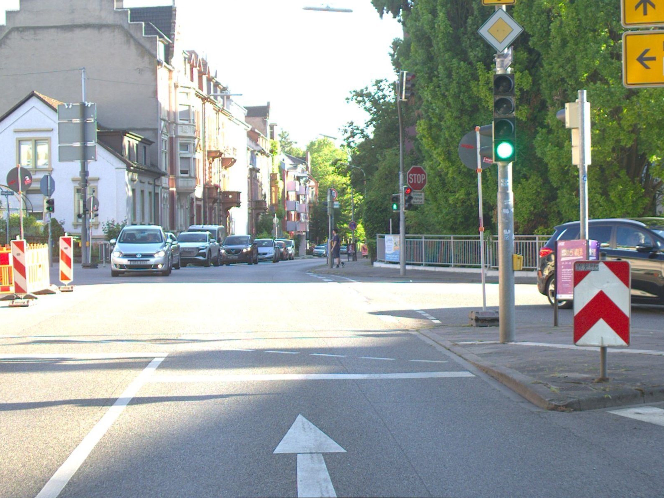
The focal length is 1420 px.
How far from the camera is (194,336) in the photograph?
20407 mm

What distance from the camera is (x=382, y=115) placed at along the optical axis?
254ft

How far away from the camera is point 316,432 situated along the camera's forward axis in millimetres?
10870

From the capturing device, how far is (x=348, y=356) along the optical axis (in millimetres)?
17189

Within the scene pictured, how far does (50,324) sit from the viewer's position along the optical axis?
74.7ft

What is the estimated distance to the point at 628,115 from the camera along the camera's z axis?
4250 centimetres

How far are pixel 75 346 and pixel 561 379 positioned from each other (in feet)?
26.0

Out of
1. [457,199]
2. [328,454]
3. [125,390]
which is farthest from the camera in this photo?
[457,199]

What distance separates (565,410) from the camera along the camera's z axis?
11696mm

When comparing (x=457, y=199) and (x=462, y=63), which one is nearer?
(x=462, y=63)

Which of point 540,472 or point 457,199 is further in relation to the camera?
point 457,199

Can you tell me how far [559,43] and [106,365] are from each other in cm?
3015

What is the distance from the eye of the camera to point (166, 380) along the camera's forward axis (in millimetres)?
14581

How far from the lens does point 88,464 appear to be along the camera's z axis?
368 inches

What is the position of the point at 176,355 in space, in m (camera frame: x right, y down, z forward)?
(-1.89, 1.29, 17.29)

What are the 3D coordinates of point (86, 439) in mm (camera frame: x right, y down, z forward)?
(-1812, 1397, 10516)

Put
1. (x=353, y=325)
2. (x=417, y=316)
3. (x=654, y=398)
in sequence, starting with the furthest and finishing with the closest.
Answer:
(x=417, y=316), (x=353, y=325), (x=654, y=398)

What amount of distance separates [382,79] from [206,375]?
210 ft

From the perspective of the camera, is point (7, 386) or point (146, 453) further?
point (7, 386)

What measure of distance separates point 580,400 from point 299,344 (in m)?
7.16

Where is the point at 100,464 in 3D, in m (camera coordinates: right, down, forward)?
(-1.54, 1.42, 9.47)

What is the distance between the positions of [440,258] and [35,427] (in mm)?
41772

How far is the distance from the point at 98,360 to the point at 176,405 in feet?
14.9
